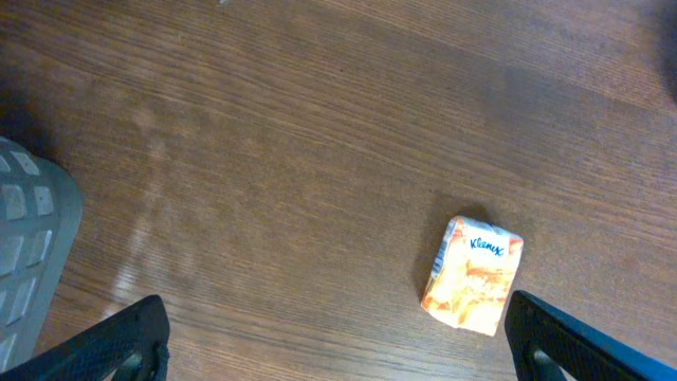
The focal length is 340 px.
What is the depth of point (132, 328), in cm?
7.9
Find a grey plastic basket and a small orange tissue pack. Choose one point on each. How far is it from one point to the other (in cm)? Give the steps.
Grey plastic basket: at (40, 199), depth ≈ 20.3 cm
Small orange tissue pack: at (480, 250), depth ≈ 24.6 cm
Difference in the image plane ≈ 28.3 cm
Depth difference = 24.6 - 20.3 = 4.3 cm
Distance = √(difference in the image plane² + depth difference²) = √(28.3² + 4.3²) = 28.6 cm
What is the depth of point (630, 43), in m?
0.279
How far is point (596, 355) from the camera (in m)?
0.064
